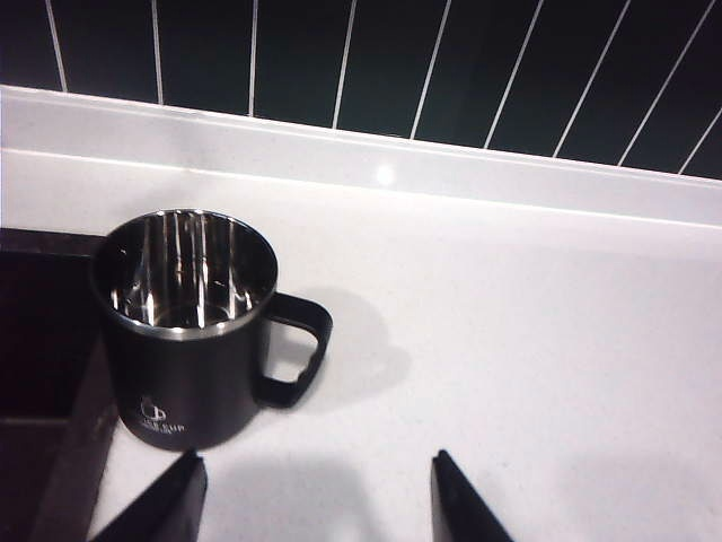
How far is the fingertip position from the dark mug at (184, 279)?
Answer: 21.7 centimeters
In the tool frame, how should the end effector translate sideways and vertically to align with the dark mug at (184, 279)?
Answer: left: 9.8 centimeters; down: 7.4 centimeters
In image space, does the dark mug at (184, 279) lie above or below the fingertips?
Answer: above
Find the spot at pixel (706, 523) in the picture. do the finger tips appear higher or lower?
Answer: higher
